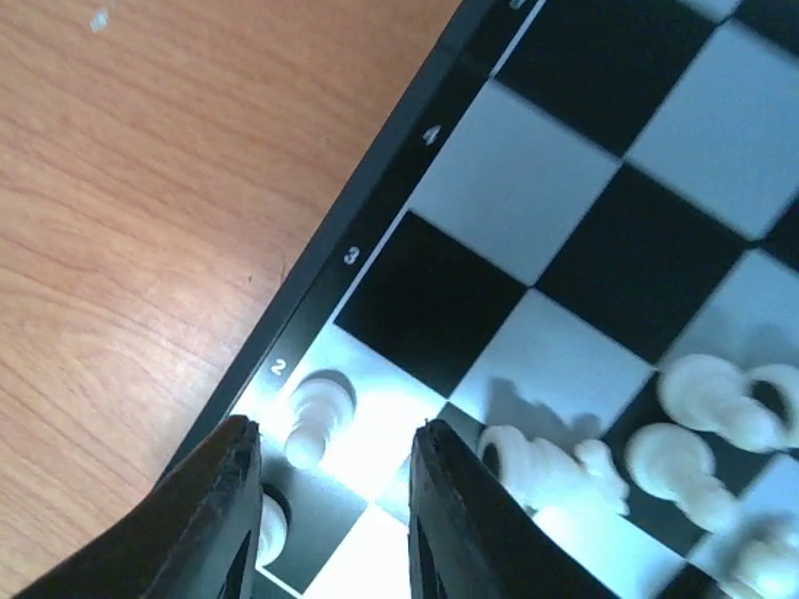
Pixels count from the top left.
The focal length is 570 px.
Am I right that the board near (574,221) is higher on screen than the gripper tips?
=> yes
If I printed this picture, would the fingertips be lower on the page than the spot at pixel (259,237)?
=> yes
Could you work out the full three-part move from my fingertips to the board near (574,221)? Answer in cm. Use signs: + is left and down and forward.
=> -4.9, -2.2, +4.0
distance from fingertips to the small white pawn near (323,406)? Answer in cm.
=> 3.0
